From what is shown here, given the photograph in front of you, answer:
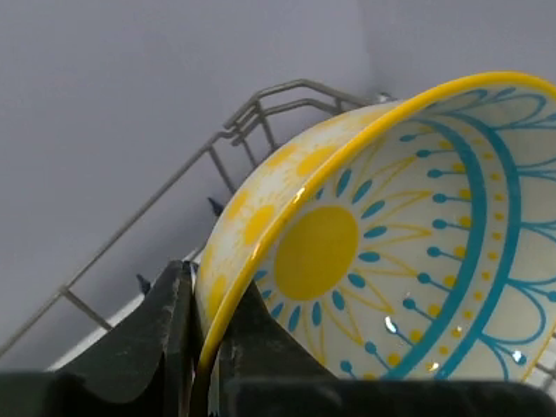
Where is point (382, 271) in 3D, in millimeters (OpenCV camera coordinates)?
(33, 20, 175)

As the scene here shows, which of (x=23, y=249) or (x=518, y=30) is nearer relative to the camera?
(x=518, y=30)

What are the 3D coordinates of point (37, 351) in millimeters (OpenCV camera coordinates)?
(-239, 142, 525)

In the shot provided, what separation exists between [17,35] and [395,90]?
1.216ft

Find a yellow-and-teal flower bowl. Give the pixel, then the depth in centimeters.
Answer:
(403, 225), 17.0 centimeters

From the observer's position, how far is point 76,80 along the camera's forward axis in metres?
0.408

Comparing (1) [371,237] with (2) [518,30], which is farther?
(2) [518,30]

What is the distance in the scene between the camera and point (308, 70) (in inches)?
21.57

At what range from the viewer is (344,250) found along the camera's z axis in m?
0.168

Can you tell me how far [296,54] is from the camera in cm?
52.7

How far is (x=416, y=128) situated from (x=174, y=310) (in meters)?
0.077

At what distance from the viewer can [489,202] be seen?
165mm

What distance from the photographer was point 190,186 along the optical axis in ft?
1.737

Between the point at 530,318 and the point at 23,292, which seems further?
the point at 23,292

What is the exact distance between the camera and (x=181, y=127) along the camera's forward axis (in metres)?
0.491

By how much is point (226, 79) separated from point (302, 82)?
102 millimetres

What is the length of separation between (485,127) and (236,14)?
14.30 inches

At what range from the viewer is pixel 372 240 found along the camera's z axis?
171 mm
